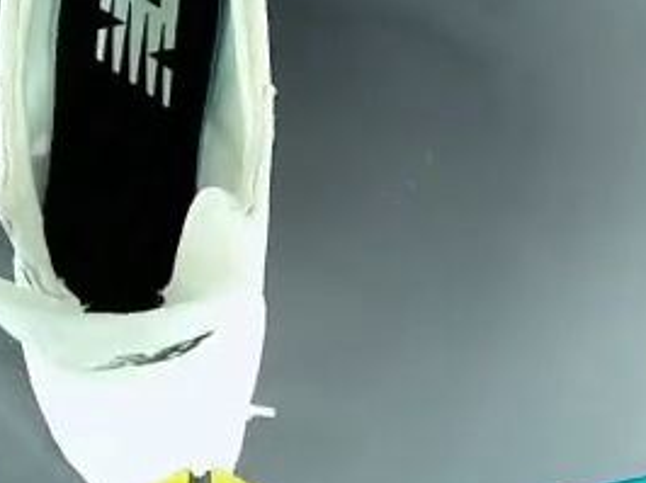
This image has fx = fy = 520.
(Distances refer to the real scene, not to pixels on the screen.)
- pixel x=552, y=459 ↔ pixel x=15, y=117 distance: 39 centimeters
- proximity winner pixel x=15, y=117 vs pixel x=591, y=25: Pixel x=15, y=117
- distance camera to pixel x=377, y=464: 29 centimeters
